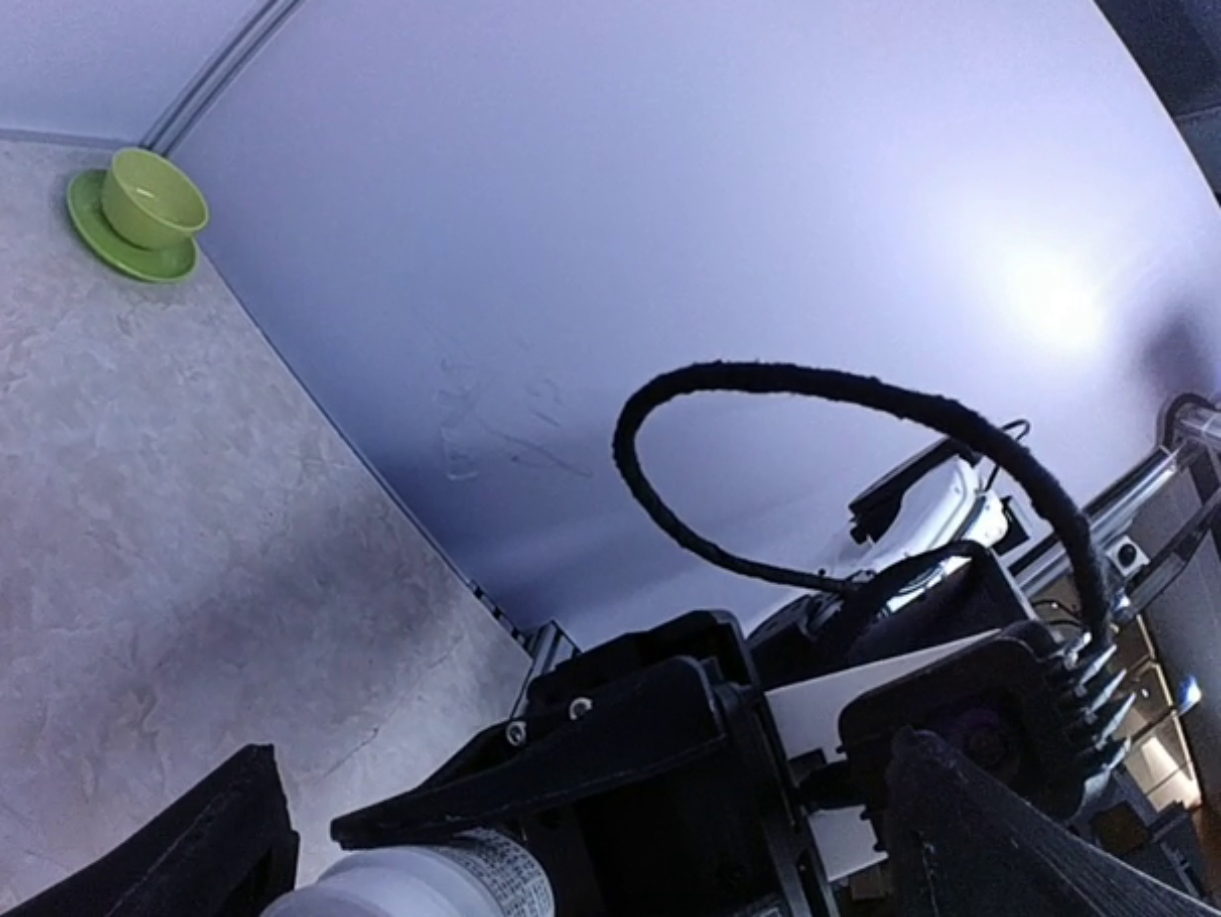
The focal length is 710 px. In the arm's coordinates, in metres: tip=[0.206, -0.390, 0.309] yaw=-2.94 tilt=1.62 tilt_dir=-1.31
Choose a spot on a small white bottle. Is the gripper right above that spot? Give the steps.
Small white bottle: at (476, 875)
Going straight down, the gripper lands at: (469, 847)
Error right in the image ≈ 0.000 m
Error up in the image ≈ -0.007 m
Image right, in the arm's axes = (cos(yaw), sin(yaw)) = (cos(-2.94), sin(-2.94)) = (-0.980, -0.200)
Image up, in the arm's axes = (-sin(yaw), cos(yaw)) = (0.200, -0.980)
Move = error right × image right + error up × image up = 0.000 × (-0.980, -0.200) + (-0.007) × (0.200, -0.980) = (-0.001, 0.007) m
Goal = tip + move = (0.206, -0.390) + (-0.001, 0.007) = (0.205, -0.383) m
Distance to move = √((-0.001)² + 0.007²) = 0.007 m
Lined up (within 0.02 m)? 0.007 < 0.02, so yes
